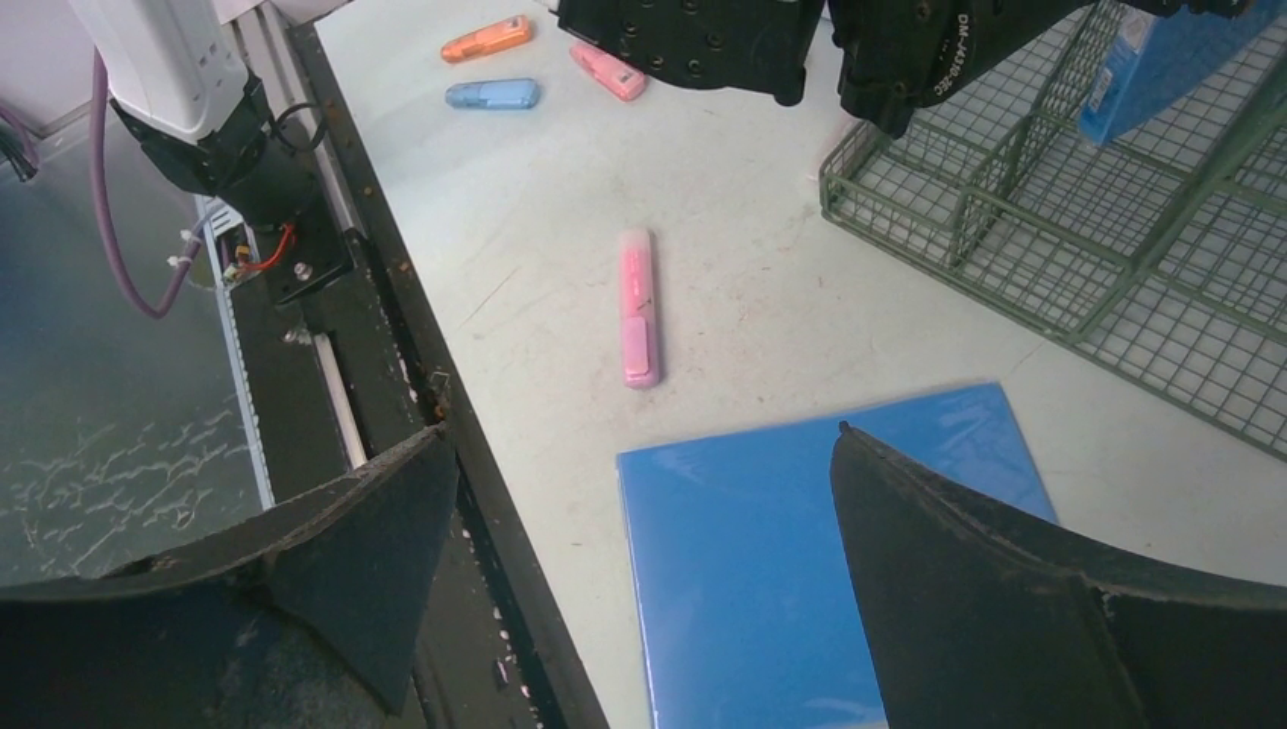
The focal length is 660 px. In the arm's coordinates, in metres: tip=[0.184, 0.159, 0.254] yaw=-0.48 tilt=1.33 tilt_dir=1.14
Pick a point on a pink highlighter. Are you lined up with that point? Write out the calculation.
Pink highlighter: pixel (641, 365)
Where the gripper would land if it went straight down: (738, 573)
Offset right in the picture ≈ -0.053 m
Offset up in the picture ≈ 0.128 m
Picture right, in the arm's axes = (cos(yaw), sin(yaw)) = (cos(-0.48), sin(-0.48)) = (0.887, -0.462)
Picture up, in the arm's axes = (-sin(yaw), cos(yaw)) = (0.462, 0.887)
Move = offset right × picture right + offset up × picture up = -0.053 × (0.887, -0.462) + 0.128 × (0.462, 0.887) = (0.012, 0.138) m
Target = tip + move = (0.184, 0.159) + (0.012, 0.138) = (0.196, 0.297) m
Length of the move = √(0.012² + 0.138²) = 0.139 m
Lined up (within 0.02 m)? 0.139 ≥ 0.02, so no
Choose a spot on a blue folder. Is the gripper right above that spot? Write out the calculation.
Blue folder: pixel (748, 608)
Where the gripper would land if it went straight down: (738, 573)
Offset right in the picture ≈ 0.005 m
Offset up in the picture ≈ -0.018 m
Picture right, in the arm's axes = (cos(yaw), sin(yaw)) = (cos(-0.48), sin(-0.48)) = (0.887, -0.462)
Picture up, in the arm's axes = (-sin(yaw), cos(yaw)) = (0.462, 0.887)
Move = offset right × picture right + offset up × picture up = 0.005 × (0.887, -0.462) + (-0.018) × (0.462, 0.887) = (-0.004, -0.018) m
Target = tip + move = (0.184, 0.159) + (-0.004, -0.018) = (0.180, 0.141) m
Length of the move = √((-0.004)² + (-0.018)²) = 0.018 m
Lined up (within 0.02 m)? 0.018 < 0.02, so yes
